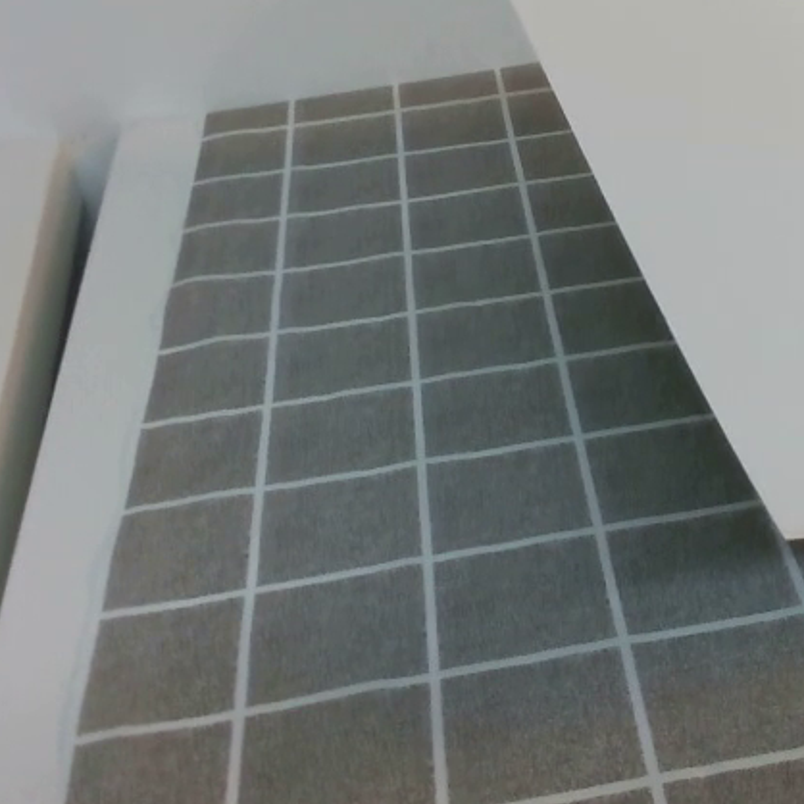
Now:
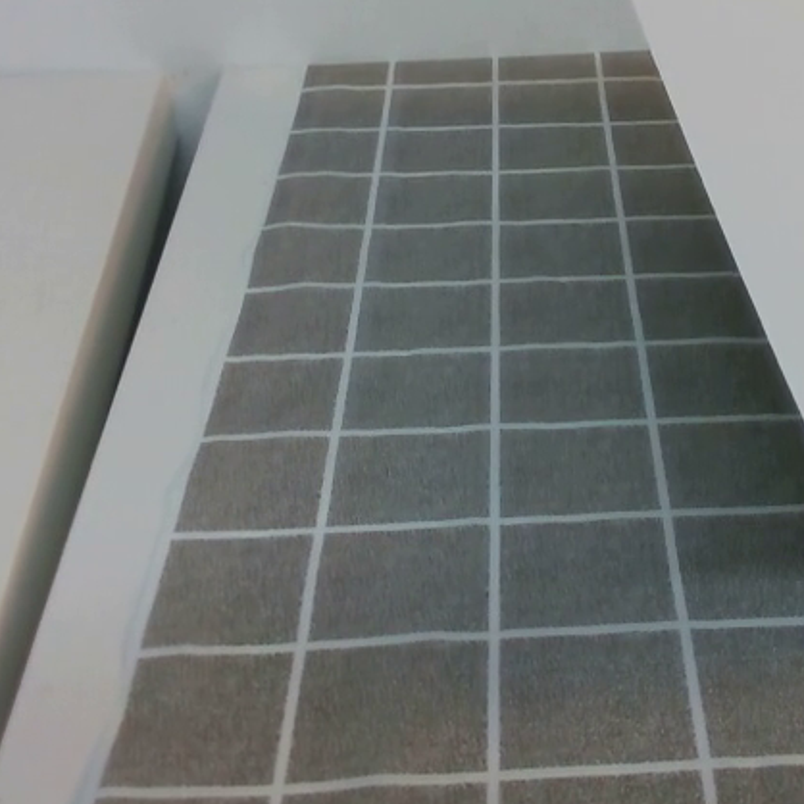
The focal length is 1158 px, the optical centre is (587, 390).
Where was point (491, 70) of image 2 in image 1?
[392, 97]
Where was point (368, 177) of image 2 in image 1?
[275, 221]
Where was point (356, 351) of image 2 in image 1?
[275, 401]
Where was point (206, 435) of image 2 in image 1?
[128, 507]
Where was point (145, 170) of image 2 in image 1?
[49, 240]
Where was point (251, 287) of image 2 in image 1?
[163, 348]
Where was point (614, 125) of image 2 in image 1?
[519, 141]
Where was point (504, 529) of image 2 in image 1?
[438, 566]
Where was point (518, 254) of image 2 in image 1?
[432, 283]
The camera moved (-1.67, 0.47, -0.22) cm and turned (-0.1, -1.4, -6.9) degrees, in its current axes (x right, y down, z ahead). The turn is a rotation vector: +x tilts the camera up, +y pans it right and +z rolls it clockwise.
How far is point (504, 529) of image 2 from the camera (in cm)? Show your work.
In image 1: (438, 566)
Lens distortion: small
With the camera's turn undone = (438, 566) rotated by (0.1, 1.4, 6.9) degrees = (447, 546)
Parallax in x = 447 - 504 = -57 px
Pixels from centre = 447 - 587 = -140 px
Depth = (focal length × move right - pixels from centre × move ahead) / parallax = (1158 × (-1.67) - (-140) × (-0.22)) / (-57) = (-1933.86 - 30.8) / (-57) = -1964.66 / (-57) = 34.5 cm
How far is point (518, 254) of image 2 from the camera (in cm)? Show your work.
In image 1: (432, 283)
Lens distortion: small
With the camera's turn undone = (432, 283) rotated by (0.1, 1.4, 6.9) degrees = (475, 265)
Parallax in x = 475 - 518 = -43 px
Pixels from centre = 475 - 587 = -112 px
Depth = (focal length × move right - pixels from centre × move ahead) / parallax = (1158 × (-1.67) - (-112) × (-0.22)) / (-43) = (-1933.86 - 24.64) / (-43) = -1958.5 / (-43) = 45.5 cm
